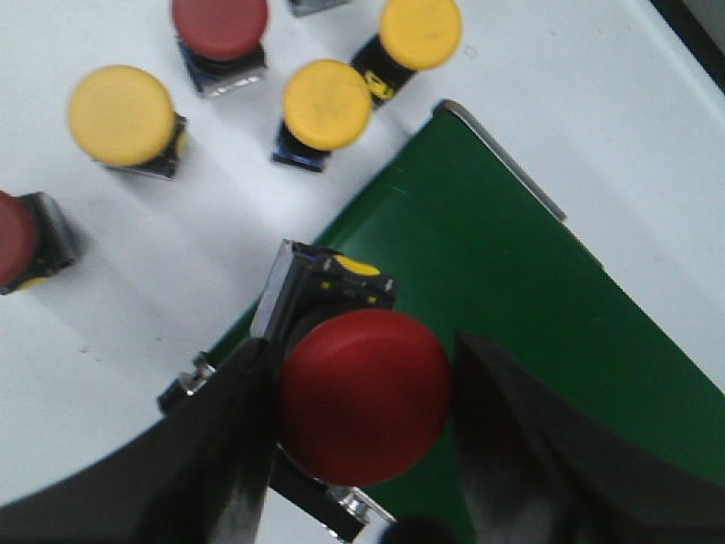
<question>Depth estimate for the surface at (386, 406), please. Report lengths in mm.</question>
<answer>about 113 mm</answer>
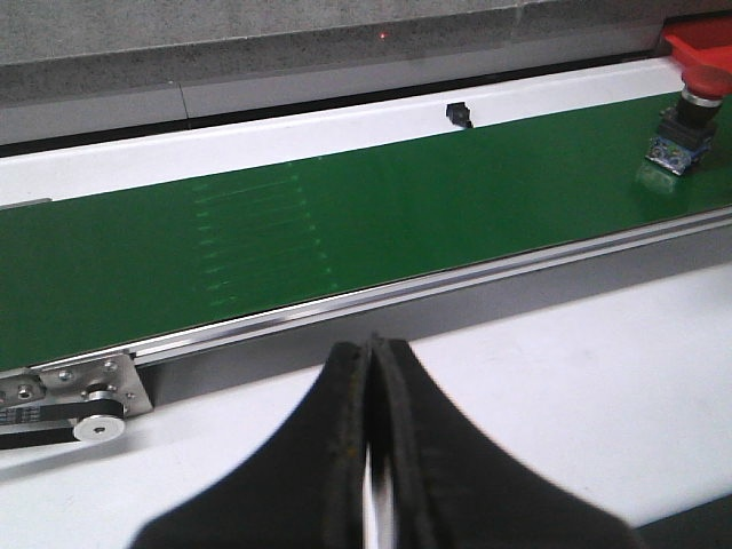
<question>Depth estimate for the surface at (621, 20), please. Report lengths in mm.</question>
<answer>about 668 mm</answer>
